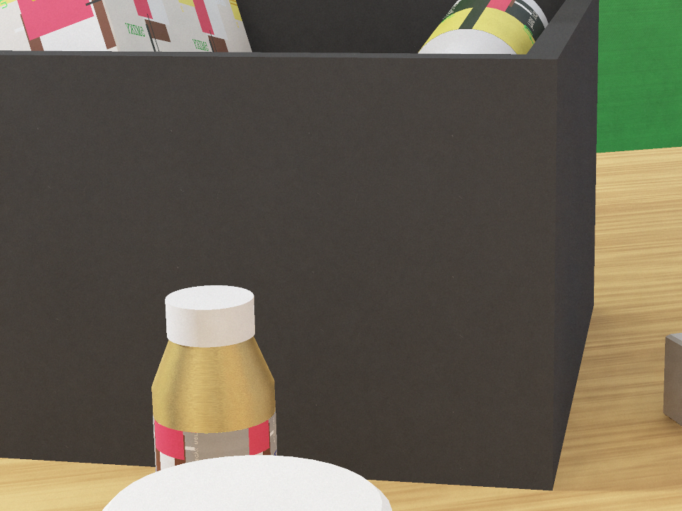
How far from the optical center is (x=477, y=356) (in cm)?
65.1

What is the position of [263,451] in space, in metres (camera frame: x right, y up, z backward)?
(-0.026, -0.067, -0.570)

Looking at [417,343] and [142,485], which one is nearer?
[142,485]

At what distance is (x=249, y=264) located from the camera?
661 millimetres

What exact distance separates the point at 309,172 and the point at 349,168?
0.053 feet

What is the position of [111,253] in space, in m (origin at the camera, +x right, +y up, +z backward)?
(-0.092, 0.001, -0.672)

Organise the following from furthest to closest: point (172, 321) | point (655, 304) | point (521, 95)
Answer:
point (655, 304)
point (521, 95)
point (172, 321)

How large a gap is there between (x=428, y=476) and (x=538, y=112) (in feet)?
0.503

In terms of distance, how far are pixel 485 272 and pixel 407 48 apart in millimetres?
263

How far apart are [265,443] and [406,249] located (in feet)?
0.370

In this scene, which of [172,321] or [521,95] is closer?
[172,321]

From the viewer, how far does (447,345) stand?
25.69 inches

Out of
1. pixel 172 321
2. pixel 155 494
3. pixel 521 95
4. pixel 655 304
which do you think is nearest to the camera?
pixel 155 494

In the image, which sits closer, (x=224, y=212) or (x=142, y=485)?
(x=142, y=485)

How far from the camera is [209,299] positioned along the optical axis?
22.31 inches

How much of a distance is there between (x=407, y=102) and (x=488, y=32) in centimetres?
11.7

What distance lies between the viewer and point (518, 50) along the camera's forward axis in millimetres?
741

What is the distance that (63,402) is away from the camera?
2.274 feet

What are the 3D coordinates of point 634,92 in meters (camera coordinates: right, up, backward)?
(0.713, 0.396, -4.076)

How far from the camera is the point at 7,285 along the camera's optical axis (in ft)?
2.247

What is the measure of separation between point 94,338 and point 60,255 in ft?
0.120

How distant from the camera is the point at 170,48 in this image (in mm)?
752

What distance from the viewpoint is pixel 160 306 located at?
2.209ft
